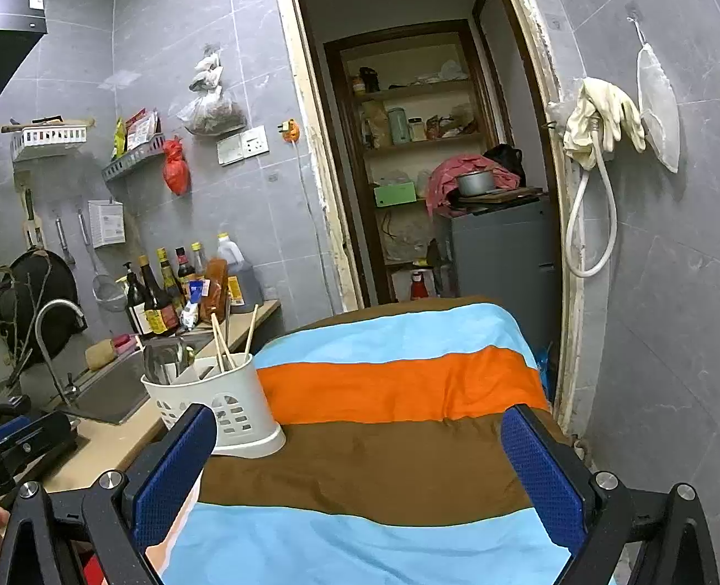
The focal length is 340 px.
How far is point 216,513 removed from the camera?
0.296 m

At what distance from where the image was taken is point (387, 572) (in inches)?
8.15

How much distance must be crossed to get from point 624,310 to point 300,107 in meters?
1.112

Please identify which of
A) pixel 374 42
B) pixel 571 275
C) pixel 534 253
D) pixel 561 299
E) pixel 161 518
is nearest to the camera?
pixel 161 518

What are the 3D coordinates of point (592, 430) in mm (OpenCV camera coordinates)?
(887, 510, 988)

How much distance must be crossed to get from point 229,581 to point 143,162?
118.9 centimetres

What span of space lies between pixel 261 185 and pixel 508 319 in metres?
0.778

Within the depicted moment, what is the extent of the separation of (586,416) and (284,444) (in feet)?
3.843

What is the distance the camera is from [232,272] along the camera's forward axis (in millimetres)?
965

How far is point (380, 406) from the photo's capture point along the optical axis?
0.455 m

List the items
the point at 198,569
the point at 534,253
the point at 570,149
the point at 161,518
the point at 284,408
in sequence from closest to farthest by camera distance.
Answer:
1. the point at 161,518
2. the point at 198,569
3. the point at 284,408
4. the point at 570,149
5. the point at 534,253

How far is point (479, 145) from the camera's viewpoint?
2004mm

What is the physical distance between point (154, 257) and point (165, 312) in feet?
0.967

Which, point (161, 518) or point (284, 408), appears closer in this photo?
point (161, 518)

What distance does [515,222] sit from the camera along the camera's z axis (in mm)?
1232

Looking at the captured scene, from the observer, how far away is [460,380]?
0.471m

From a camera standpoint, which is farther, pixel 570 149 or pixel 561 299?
pixel 561 299

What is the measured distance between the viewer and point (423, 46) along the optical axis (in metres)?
1.842

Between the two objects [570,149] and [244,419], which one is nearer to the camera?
[244,419]

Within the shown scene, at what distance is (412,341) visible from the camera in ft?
1.976

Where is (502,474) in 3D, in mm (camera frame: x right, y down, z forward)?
(147, 184, 288)

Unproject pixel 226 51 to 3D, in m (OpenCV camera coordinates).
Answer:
(-0.423, -0.785, 0.826)

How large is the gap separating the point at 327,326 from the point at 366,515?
47.9cm
